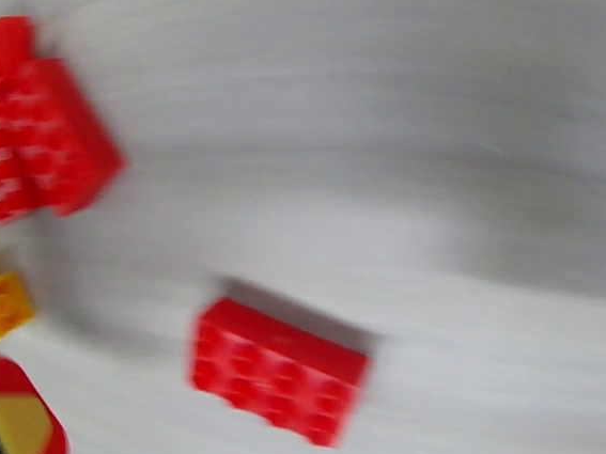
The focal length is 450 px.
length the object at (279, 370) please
Approximately 6 cm.

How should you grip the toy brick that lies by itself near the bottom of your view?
Close your fingers gently on its two long, flat sides and lift it straight up.

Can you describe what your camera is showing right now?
A slightly blurry view of a pale grey surface with a red studded toy brick lying near the bottom, more red bricks at the upper left, and a small yellow-orange piece and a red-and-yellow object at the left edge.

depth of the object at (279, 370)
15 cm, roughly.

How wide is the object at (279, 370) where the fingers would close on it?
4 cm, roughly.

